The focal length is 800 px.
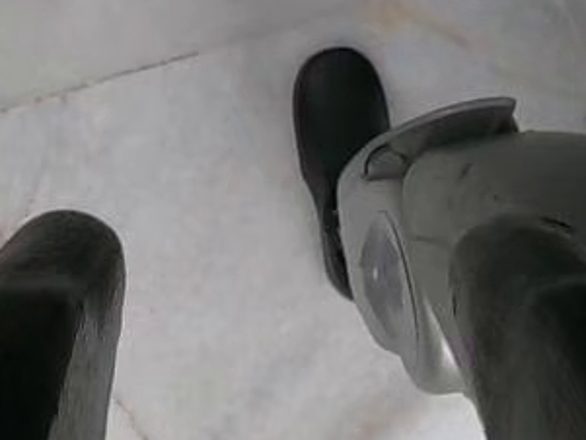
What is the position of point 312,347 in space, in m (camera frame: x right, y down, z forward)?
(0.015, 0.102, 0.642)

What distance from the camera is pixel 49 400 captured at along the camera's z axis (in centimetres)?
6.5

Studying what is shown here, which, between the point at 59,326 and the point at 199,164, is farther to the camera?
the point at 199,164

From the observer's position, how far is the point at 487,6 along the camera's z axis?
595mm

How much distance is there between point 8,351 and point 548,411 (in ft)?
0.166

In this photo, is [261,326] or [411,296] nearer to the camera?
[411,296]

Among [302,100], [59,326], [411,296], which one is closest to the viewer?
[59,326]

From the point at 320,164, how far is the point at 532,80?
6.84 inches

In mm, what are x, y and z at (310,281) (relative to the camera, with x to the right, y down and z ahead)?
(13, 48, 631)

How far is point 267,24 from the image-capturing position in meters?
0.589

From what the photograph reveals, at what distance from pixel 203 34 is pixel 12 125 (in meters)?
0.162

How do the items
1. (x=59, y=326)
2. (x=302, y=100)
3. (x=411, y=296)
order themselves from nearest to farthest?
(x=59, y=326) < (x=411, y=296) < (x=302, y=100)

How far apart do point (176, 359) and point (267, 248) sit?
118 millimetres

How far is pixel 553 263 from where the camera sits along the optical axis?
0.288ft

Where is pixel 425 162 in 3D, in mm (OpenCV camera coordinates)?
(44, -19, 273)

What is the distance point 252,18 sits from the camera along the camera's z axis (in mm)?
588

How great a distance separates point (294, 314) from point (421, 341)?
1.208ft

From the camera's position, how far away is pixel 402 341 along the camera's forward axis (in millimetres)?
297

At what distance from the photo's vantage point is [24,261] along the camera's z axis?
85 millimetres

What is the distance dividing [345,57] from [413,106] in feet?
0.215

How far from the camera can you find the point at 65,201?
0.611 metres

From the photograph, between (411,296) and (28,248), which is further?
(411,296)

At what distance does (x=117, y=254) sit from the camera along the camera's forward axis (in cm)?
10.3
